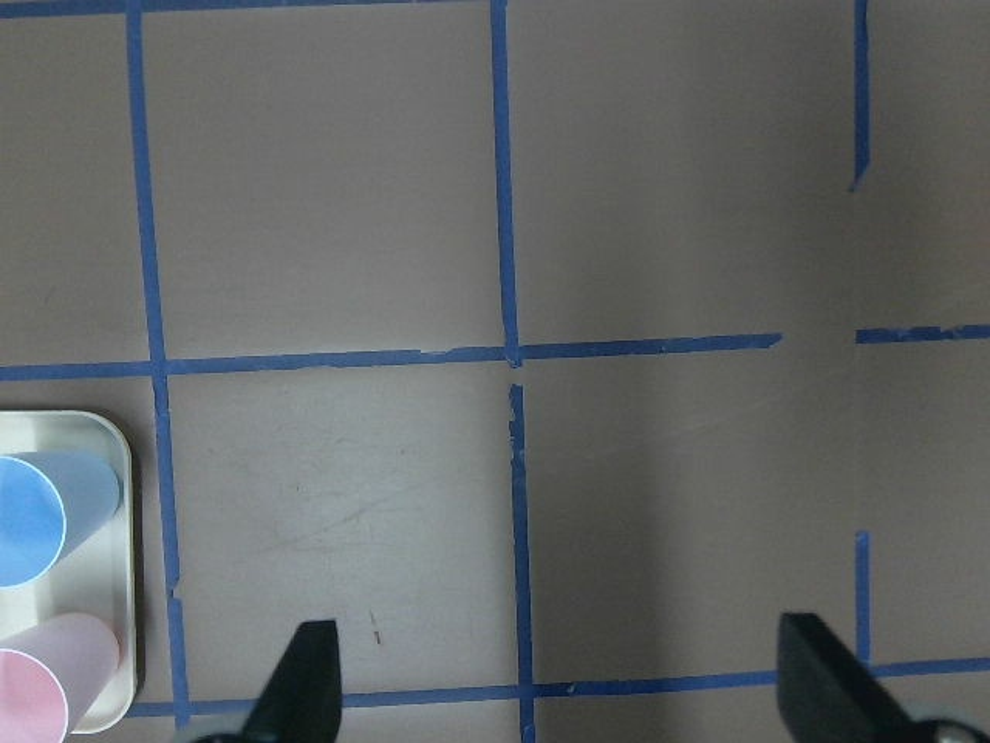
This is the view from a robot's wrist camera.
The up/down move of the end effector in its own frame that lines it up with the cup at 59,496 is 1.7 inches down.
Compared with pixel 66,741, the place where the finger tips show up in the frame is higher.
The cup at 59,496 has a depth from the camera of 16.7 inches.
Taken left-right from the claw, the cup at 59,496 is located 10.8 inches left.
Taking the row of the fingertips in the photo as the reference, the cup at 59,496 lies above it.
